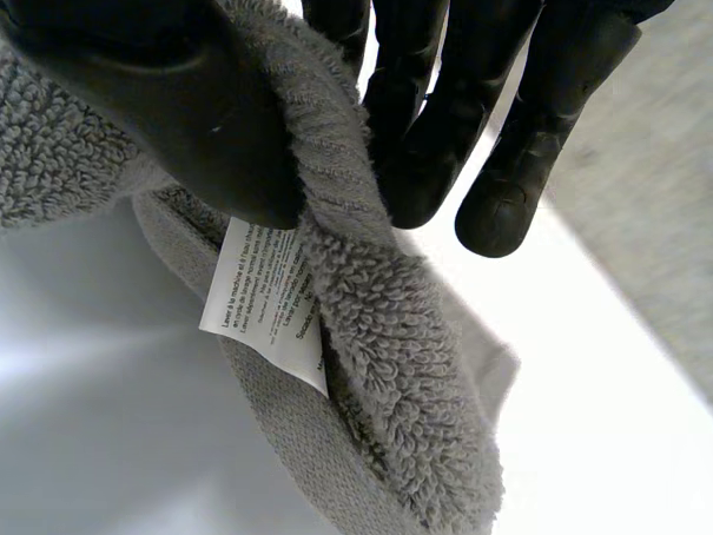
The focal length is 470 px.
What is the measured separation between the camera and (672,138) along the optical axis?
54.9 cm

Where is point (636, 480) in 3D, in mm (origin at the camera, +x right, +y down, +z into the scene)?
(251, 191, 422)

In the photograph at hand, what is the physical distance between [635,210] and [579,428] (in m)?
0.315

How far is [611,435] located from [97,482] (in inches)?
16.74

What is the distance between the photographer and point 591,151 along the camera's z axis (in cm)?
60.2

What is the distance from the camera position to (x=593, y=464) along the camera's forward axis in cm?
40.3

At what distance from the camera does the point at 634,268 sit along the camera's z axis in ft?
1.986

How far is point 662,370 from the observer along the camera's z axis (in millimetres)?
567

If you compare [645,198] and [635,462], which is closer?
[635,462]

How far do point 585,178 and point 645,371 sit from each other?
0.250 metres

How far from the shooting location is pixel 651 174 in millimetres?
570

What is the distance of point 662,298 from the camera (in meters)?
0.596

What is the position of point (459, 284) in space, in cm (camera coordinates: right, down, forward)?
(9.5, 1.6, 43.6)

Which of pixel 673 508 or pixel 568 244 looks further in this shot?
pixel 568 244

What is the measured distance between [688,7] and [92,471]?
0.690 metres

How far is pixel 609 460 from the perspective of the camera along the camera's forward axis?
41.6 cm

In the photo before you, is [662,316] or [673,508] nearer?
[673,508]

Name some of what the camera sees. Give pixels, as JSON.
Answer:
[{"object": "care label", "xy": [268, 305]}]
